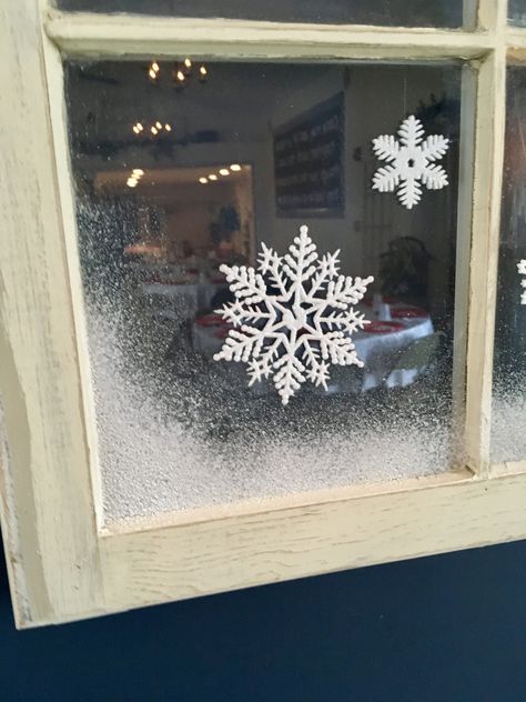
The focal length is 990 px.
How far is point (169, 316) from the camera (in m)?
0.63
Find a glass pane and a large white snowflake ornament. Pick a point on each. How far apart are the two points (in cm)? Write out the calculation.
Glass pane: pixel (223, 214), depth ~ 62.2 cm
Large white snowflake ornament: pixel (292, 317), depth ~ 64.7 cm
Offset in the image plane ~ 7.7 cm
Depth offset = 64.7 - 62.2 = 2.5 cm
Total distance = sqrt(offset in the image plane**2 + depth offset**2) = sqrt(7.7**2 + 2.5**2) = 8.1 cm
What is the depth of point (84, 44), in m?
0.58
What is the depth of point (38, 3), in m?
0.56
